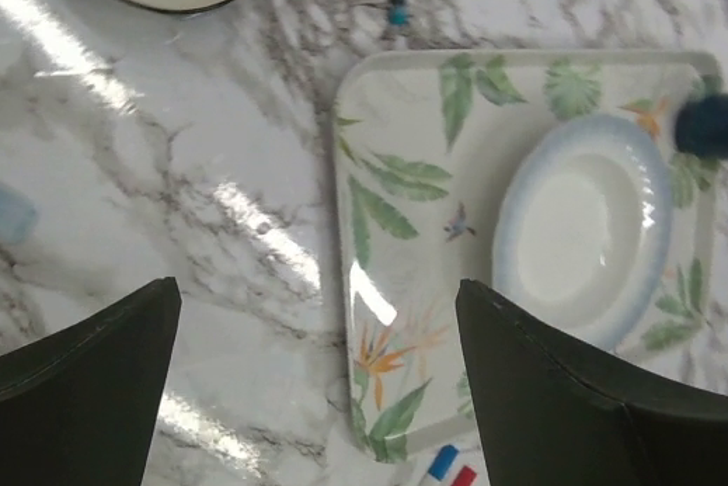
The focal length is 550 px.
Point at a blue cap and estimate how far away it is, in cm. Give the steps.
Pixel: (446, 455)
Edges: (434, 476), (453, 445)
Size in pixels = sqrt((453 - 434)^2 + (476 - 445)^2) = 36 px
Physical size ≈ 3.0 cm
Depth = focal length * physical size / size in pixels = 550 * 3.0 / 36 = 45.8 cm
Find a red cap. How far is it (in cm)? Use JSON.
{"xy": [466, 476], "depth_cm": 48.0}
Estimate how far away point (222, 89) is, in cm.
33.8
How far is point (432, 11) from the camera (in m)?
0.399
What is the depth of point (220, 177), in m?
0.345
